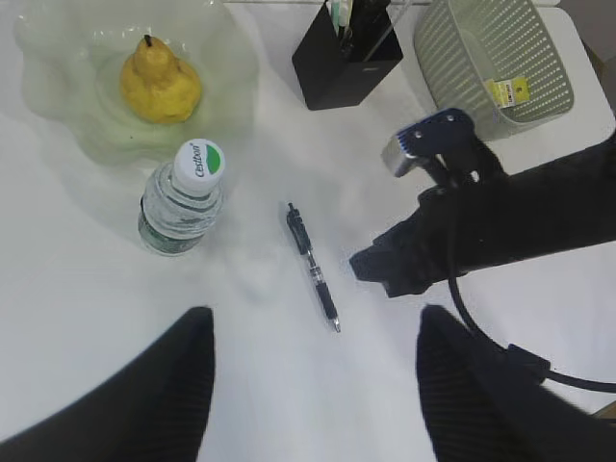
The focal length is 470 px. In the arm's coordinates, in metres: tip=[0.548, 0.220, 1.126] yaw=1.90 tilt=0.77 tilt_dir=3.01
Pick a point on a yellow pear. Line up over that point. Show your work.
Yellow pear: pixel (159, 84)
Going straight down, the gripper lands at: (160, 355)
Gap right in the picture ~ -0.031 m
Gap up in the picture ~ 0.238 m
Picture right, in the arm's axes = (cos(yaw), sin(yaw)) = (cos(1.90), sin(1.90)) = (-0.323, 0.946)
Picture up, in the arm's axes = (-sin(yaw), cos(yaw)) = (-0.946, -0.323)
Move = gap right * picture right + gap up * picture up = -0.031 * (-0.323, 0.946) + 0.238 * (-0.946, -0.323) = (-0.215, -0.106) m
New position = tip + move = (0.548, 0.220) + (-0.215, -0.106) = (0.333, 0.114) m
Length of the move = sqrt((-0.215)**2 + (-0.106)**2) = 0.240 m
Lined up before moving (within 0.02 m)? 0.240 >= 0.02, so no
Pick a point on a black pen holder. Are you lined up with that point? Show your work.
Black pen holder: pixel (334, 81)
Going straight down, the gripper lands at: (160, 355)
Gap right in the picture ~ 0.145 m
Gap up in the picture ~ 0.285 m
Picture right, in the arm's axes = (cos(yaw), sin(yaw)) = (cos(1.90), sin(1.90)) = (-0.323, 0.946)
Picture up, in the arm's axes = (-sin(yaw), cos(yaw)) = (-0.946, -0.323)
Move = gap right * picture right + gap up * picture up = 0.145 * (-0.323, 0.946) + 0.285 * (-0.946, -0.323) = (-0.316, 0.045) m
New position = tip + move = (0.548, 0.220) + (-0.316, 0.045) = (0.232, 0.265) m
Length of the move = sqrt((-0.316)**2 + 0.045**2) = 0.319 m
Lined up (within 0.02 m)? 0.319 >= 0.02, so no
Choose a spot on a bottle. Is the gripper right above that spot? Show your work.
Bottle: pixel (183, 196)
Going straight down, the gripper lands at: (160, 355)
Gap right in the picture ~ -0.011 m (measured in the arm's xy plane; from this camera angle, the point appears right of the landing spot)
Gap up in the picture ~ 0.104 m
Picture right, in the arm's axes = (cos(yaw), sin(yaw)) = (cos(1.90), sin(1.90)) = (-0.323, 0.946)
Picture up, in the arm's axes = (-sin(yaw), cos(yaw)) = (-0.946, -0.323)
Move = gap right * picture right + gap up * picture up = -0.011 * (-0.323, 0.946) + 0.104 * (-0.946, -0.323) = (-0.095, -0.044) m
New position = tip + move = (0.548, 0.220) + (-0.095, -0.044) = (0.453, 0.176) m
Length of the move = sqrt((-0.095)**2 + (-0.044)**2) = 0.105 m
Lined up (within 0.02 m)? 0.105 >= 0.02, so no
